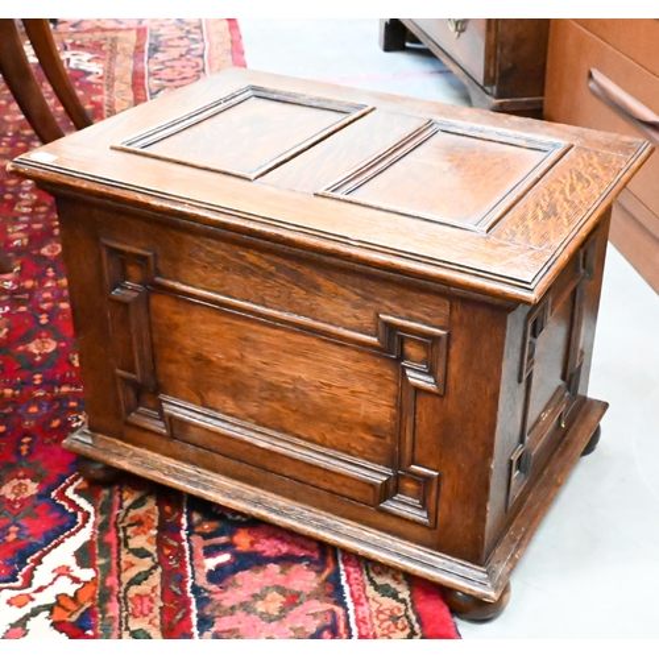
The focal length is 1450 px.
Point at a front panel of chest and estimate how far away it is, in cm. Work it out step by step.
Location: (269, 367)
Edge pixels: (67, 264), (483, 485)
Size in the image = √((483 - 67)² + (485 - 264)²) = 471 px
True size ≈ 51.9 cm
Depth = focal length × true size / size in the image = 1450 × 51.9 / 471 = 159.8 cm
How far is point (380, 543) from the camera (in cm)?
160.6
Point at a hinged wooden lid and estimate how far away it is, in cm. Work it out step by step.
Location: (353, 174)
Edge pixels: (21, 158), (612, 200)
Size in the image = √((612 - 21)² + (200 - 158)²) = 592 px
True size ≈ 64.7 cm
Depth = focal length × true size / size in the image = 1450 × 64.7 / 592 = 158.5 cm
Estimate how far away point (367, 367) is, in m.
1.53
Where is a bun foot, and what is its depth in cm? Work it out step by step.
Location: (476, 605)
Edge pixels: (447, 604), (505, 606)
Size in the image = √((505 - 447)² + (606 - 604)²) = 58 px
True size ≈ 6.3 cm
Depth = focal length × true size / size in the image = 1450 × 6.3 / 58 = 157.5 cm
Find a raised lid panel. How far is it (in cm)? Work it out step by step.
Location: (245, 131)
Edge pixels: (114, 146), (369, 110)
Size in the image = √((369 - 114)² + (146 - 110)²) = 258 px
True size ≈ 30.2 cm
Depth = focal length × true size / size in the image = 1450 × 30.2 / 258 = 169.7 cm
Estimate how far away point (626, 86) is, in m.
2.27
